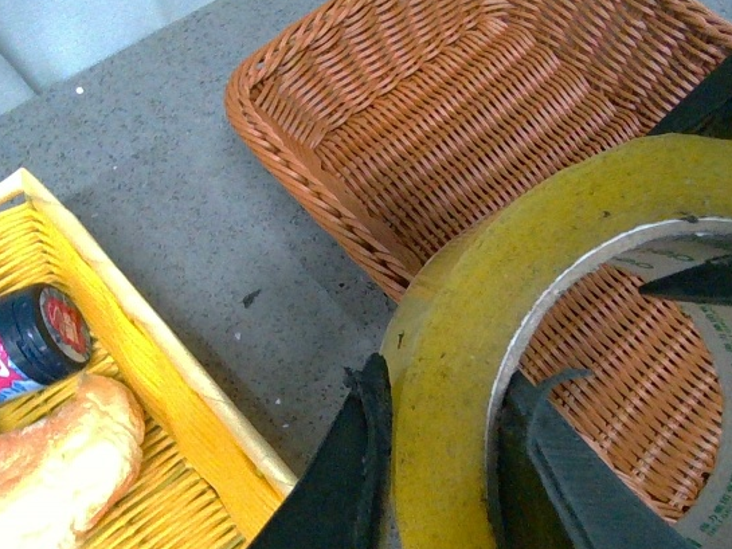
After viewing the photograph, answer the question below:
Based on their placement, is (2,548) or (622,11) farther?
(622,11)

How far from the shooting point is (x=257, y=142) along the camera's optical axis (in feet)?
0.879

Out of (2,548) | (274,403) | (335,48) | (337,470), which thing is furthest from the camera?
(335,48)

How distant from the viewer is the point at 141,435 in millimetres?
251

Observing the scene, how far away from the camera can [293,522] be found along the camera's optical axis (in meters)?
0.061

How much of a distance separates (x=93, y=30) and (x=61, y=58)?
28 millimetres

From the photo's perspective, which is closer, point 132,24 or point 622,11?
point 622,11

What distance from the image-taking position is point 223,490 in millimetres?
250

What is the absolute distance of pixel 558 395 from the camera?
27.0 centimetres

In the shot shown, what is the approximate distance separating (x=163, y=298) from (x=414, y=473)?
255mm

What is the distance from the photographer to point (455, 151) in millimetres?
326

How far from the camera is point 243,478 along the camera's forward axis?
0.737 ft

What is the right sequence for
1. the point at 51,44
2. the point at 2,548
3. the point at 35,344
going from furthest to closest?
the point at 51,44 → the point at 35,344 → the point at 2,548

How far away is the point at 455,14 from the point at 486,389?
1.075 ft

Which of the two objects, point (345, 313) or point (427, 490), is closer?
point (427, 490)

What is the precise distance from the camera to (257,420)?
27.7 centimetres

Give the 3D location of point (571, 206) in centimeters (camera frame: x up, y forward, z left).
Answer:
(1.1, 8.7, -3.4)

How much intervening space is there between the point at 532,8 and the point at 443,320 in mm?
338

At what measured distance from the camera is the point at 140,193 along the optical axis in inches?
13.14

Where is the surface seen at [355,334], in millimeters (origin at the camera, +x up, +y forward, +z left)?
(-33, 293, 6)

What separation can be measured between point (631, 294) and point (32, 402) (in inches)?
12.41

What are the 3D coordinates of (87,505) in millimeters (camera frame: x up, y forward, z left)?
(-95, 221, 114)

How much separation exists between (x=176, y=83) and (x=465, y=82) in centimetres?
19.5
